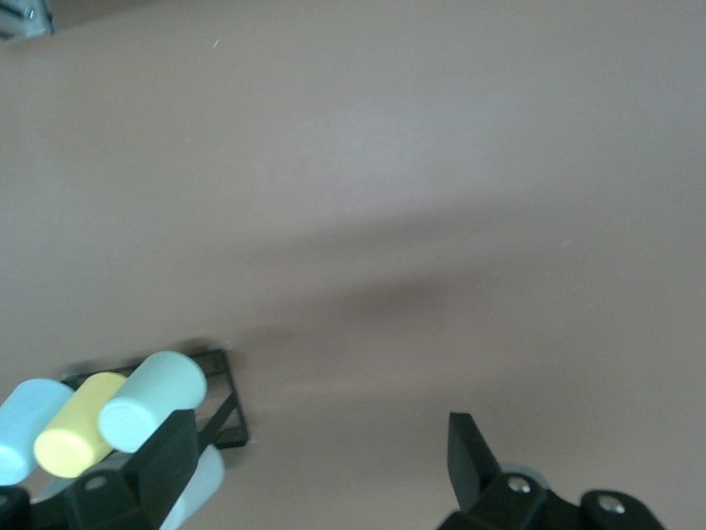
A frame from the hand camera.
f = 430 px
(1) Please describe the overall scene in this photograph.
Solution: Several pastel-coloured cups, including blue, yellow and pale turquoise ones, rest in a black rack at the lower left of a plain greyish-beige surface. Black gripper fingers with metal screws reach in from the bottom edge. Most of the surface is empty, with soft shadows across it and part of a metallic-looking object at the top left corner.
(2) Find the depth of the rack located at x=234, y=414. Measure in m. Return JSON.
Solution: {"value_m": 0.550}
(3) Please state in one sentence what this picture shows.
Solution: The picture shows black gripper fingers above a plain greyish-beige surface, with a black rack of pastel-coloured cups at the lower left.
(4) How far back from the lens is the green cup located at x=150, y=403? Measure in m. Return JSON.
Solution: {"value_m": 0.401}
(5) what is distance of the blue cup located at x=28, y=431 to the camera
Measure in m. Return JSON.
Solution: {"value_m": 0.422}
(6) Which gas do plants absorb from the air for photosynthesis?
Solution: Carbon dioxide
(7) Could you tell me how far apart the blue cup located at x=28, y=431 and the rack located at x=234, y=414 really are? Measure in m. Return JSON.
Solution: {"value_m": 0.214}
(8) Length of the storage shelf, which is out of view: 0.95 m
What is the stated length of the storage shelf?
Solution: The stated length of the storage shelf is 0.95 m.
